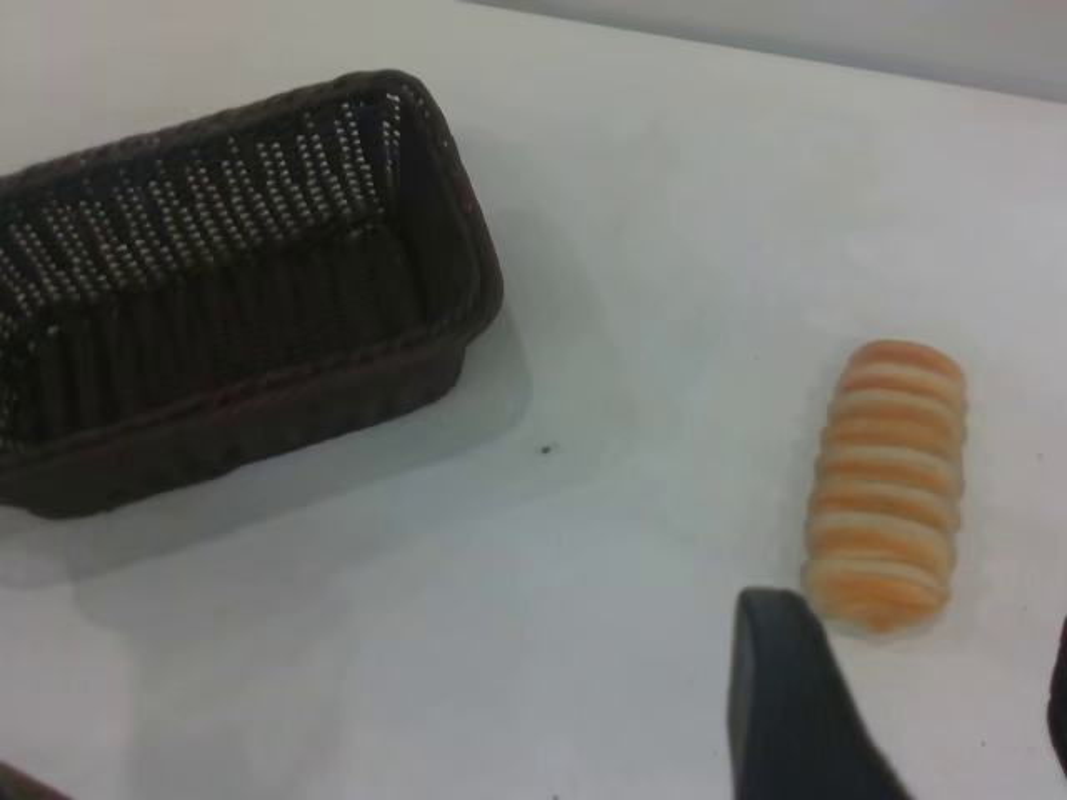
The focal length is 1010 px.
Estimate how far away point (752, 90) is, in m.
0.650
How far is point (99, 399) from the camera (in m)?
0.554
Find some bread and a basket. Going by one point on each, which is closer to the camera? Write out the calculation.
Bread: at (882, 485), depth ≈ 44.5 cm
Basket: at (234, 282), depth ≈ 58.9 cm
Compare the depths: 44.5 < 58.9
Answer: bread
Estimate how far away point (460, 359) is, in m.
0.513
